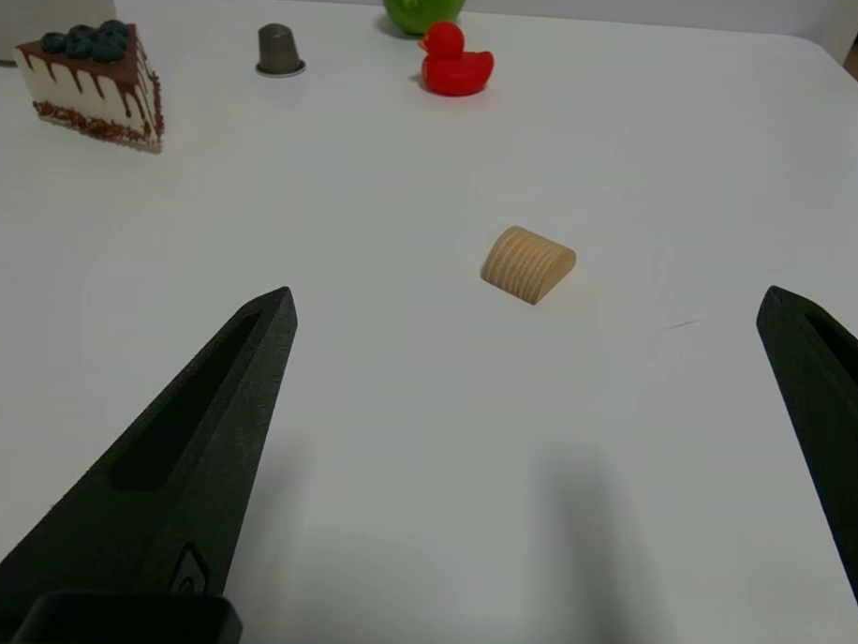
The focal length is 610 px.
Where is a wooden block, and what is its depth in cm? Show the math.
Location: (531, 262)
Edge pixels: (492, 247), (559, 281)
Span in the image = √((559 − 492)² + (281 − 247)²) = 75 px
True span ≈ 3.4 cm
Distance = focal length × true span ÷ span in the image = 610 × 3.4 ÷ 75 = 27.7 cm
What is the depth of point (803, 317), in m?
0.112
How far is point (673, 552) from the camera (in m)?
0.190
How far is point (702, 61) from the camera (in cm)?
52.2
